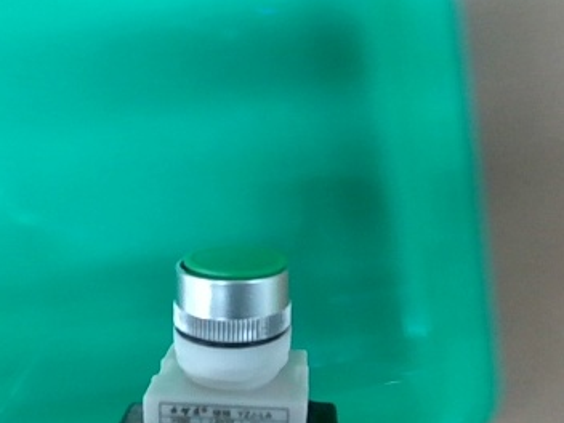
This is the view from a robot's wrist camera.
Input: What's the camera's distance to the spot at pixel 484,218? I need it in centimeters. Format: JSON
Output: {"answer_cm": 24}
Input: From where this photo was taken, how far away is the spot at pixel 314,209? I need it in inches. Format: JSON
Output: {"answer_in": 9}
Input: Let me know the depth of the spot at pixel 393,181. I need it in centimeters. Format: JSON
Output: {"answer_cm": 23}
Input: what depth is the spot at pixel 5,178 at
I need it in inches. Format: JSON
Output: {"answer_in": 9}
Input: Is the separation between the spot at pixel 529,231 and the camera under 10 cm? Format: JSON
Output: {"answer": false}
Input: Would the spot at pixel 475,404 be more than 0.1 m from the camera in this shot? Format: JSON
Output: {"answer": true}
